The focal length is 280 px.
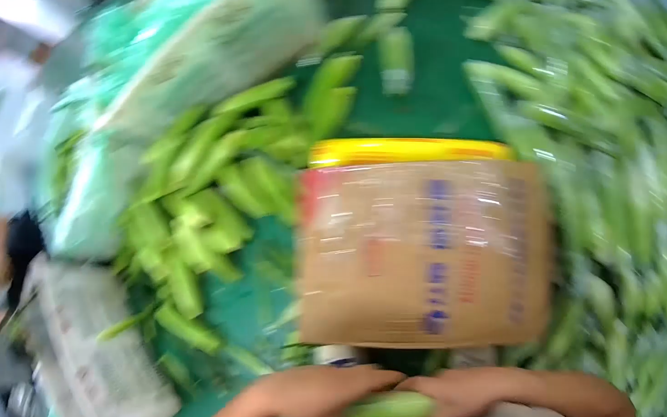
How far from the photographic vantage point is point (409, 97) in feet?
2.165

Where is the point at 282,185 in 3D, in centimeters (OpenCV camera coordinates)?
(-12.5, -5.7, 67.8)

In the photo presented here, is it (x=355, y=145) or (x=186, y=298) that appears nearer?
(x=355, y=145)

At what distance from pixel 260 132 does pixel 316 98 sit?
17.0 centimetres

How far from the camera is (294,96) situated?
0.695m

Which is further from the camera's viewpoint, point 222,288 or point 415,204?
point 222,288

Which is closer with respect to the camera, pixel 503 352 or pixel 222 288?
pixel 503 352

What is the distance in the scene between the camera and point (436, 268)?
1.312 feet

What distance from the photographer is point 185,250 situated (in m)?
0.672

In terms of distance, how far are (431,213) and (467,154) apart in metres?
0.210

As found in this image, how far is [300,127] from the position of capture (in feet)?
2.240

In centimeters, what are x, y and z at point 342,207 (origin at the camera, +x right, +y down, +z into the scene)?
(1.4, -0.2, 44.6)

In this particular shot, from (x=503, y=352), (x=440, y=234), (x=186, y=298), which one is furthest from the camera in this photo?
(x=186, y=298)

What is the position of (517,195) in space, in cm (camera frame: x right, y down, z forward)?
(29.8, -2.2, 38.3)

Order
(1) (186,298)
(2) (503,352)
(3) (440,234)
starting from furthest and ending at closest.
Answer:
(1) (186,298) > (2) (503,352) > (3) (440,234)

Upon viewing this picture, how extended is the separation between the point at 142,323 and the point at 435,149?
98.5cm

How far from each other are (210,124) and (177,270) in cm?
41.0

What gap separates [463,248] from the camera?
0.389 meters

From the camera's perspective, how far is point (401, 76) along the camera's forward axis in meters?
0.676

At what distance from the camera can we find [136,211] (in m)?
0.668

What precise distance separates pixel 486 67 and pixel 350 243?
566 mm

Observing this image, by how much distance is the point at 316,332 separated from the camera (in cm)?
45.8

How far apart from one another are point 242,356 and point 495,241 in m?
0.660
